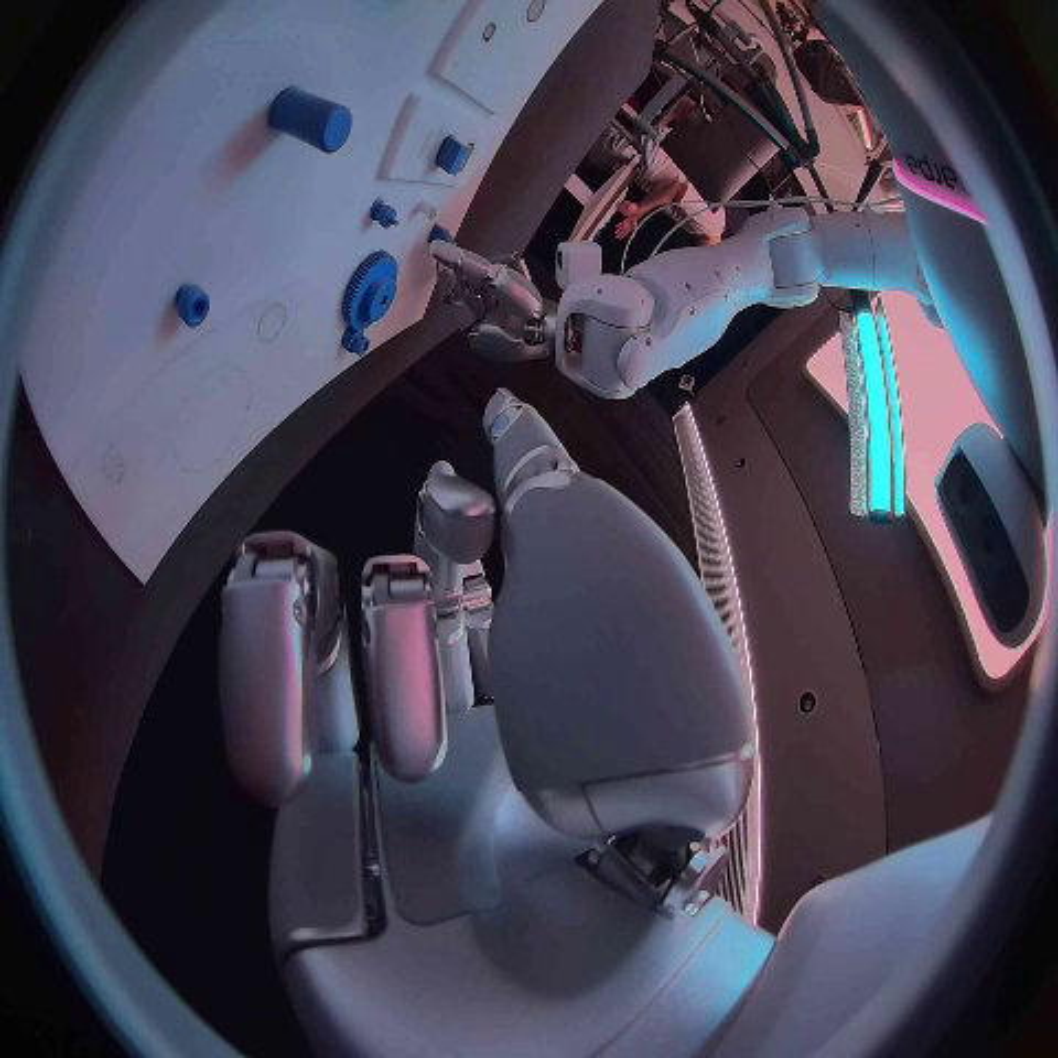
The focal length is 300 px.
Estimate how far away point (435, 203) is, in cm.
21.2
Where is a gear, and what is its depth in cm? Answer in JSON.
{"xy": [369, 289], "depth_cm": 19.7}
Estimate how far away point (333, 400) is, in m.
0.300
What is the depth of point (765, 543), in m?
1.391
